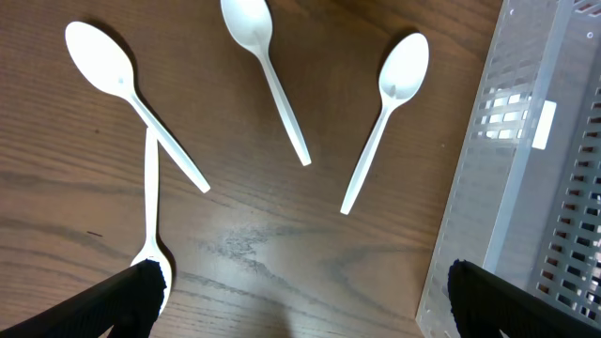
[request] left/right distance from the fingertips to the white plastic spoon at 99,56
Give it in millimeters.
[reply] 167 mm to the left
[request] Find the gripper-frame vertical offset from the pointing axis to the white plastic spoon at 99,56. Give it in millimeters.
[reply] 46 mm up
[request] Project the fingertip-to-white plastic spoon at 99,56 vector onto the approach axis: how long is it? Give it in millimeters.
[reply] roughly 191 mm
